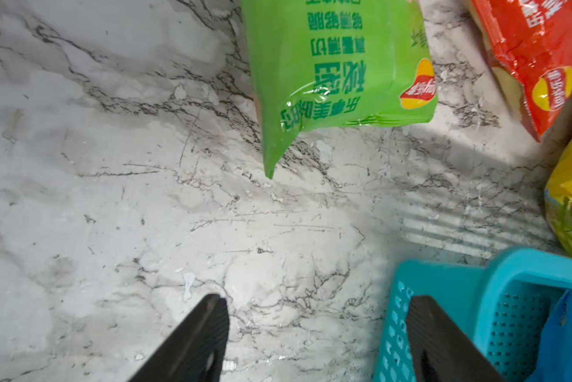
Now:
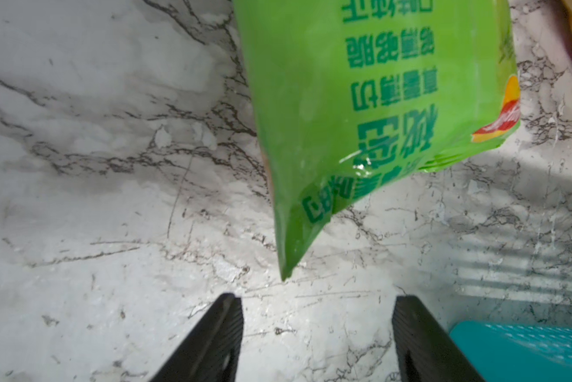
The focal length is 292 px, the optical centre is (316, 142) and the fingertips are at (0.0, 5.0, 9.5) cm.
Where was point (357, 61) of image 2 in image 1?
[314, 26]
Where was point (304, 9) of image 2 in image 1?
out of view
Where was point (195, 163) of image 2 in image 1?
[202, 113]
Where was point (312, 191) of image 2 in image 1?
[286, 107]
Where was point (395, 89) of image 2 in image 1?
[337, 45]
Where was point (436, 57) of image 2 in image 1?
[363, 31]
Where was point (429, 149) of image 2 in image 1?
[363, 93]
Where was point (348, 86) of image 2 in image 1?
[308, 41]
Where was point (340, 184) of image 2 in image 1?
[305, 108]
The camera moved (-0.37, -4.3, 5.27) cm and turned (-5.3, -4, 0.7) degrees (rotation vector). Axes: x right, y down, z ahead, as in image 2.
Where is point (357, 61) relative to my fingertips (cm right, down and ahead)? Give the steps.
Same point in image 1: (314, 26)
Lens distortion: small, but non-square pixels can throw off triangulation
Depth by eye: about 8.3 cm
Right of the camera = (x - centre x) * depth / focal length = (357 - 316) * 8.3 / 292 = 1.2 cm
Down from the camera = (y - centre y) * depth / focal length = (61 - 142) * 8.3 / 292 = -2.3 cm
From the fingertips = (right, down, depth) - fingertips = (1.2, -2.3, 8.3) - (0.0, 5.0, 9.5) = (1.2, -7.3, -1.2) cm
Is that point where the fingertips would close? no
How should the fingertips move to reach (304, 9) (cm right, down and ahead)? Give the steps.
Same point in image 1: out of view, so can't triangulate
Depth by eye: about 8.1 cm
Right of the camera: about -0.3 cm
Down from the camera: about -3.5 cm
From the fingertips = (right, down, depth) - fingertips = (-0.3, -3.5, 8.1) - (0.0, 5.0, 9.5) = (-0.3, -8.5, -1.4) cm
Is that point where the fingertips would close? no
